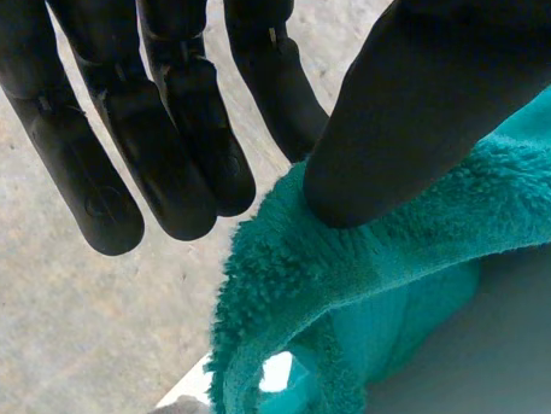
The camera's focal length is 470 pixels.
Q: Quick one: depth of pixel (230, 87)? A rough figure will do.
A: 0.66 meters.
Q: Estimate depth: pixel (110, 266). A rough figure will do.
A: 0.61 meters.
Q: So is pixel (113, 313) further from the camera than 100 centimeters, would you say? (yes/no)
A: No.
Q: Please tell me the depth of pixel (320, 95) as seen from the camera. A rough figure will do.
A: 0.70 meters.
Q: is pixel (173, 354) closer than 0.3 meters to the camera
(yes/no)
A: No.
